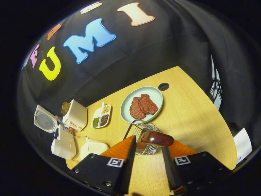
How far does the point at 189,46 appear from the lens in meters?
0.379

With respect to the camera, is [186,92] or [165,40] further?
[165,40]

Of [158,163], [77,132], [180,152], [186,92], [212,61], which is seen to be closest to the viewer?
[180,152]

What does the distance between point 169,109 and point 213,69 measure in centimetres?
56.2

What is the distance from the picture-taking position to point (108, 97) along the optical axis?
601 mm

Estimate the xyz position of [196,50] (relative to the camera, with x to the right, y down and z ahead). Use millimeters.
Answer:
(410, -364, 379)

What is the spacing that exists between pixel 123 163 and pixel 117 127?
32.8 centimetres

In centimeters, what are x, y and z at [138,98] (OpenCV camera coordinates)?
(3.8, 0.1, 40.5)

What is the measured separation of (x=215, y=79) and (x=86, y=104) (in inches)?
45.94

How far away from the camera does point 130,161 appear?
0.078 meters

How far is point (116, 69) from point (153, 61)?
26.2cm

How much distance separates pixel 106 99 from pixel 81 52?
1.460ft

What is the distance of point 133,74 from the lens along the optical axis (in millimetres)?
606

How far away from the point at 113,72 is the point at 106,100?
0.738ft

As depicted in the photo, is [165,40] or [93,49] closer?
[165,40]

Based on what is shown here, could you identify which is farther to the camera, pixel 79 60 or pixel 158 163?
pixel 79 60

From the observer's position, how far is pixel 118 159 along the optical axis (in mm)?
69

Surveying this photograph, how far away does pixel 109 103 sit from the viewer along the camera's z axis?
1.760 feet

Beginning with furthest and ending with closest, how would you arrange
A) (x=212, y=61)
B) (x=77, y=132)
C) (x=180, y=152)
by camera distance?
1. (x=77, y=132)
2. (x=212, y=61)
3. (x=180, y=152)

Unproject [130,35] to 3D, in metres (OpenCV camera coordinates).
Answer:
(-0.028, -0.443, 0.419)

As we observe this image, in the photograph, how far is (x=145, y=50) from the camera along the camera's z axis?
488 mm

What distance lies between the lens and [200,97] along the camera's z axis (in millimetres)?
246

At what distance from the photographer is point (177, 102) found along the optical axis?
0.969ft
